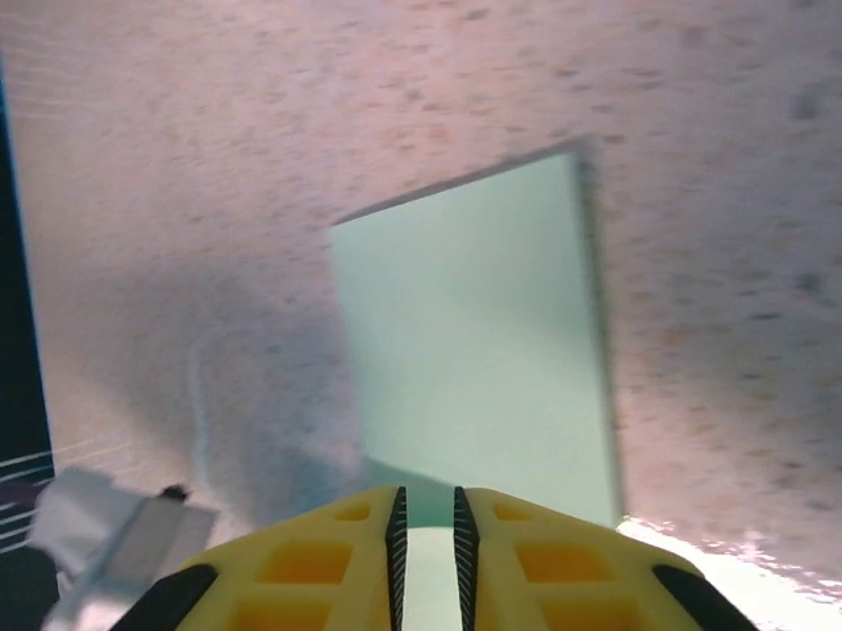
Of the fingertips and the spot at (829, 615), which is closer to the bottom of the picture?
the spot at (829, 615)
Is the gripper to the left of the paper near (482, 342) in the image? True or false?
true
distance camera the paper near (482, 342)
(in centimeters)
14.6 centimetres
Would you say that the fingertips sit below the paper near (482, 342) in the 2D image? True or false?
true
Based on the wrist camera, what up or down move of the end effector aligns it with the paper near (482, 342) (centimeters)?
up 0.2 centimetres
